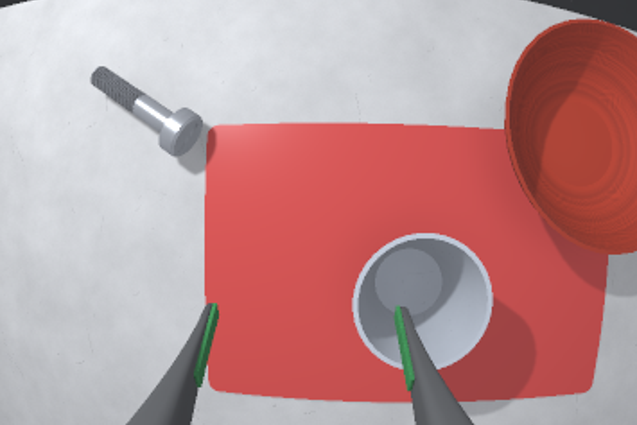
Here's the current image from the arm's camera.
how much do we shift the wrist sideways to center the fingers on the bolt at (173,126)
Maybe 10.5 cm to the left.

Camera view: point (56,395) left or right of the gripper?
Left, judging by the image.

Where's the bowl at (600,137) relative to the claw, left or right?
It's right for the bowl at (600,137).

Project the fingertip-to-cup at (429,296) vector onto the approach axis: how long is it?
The cup at (429,296) is 13.3 cm ahead.

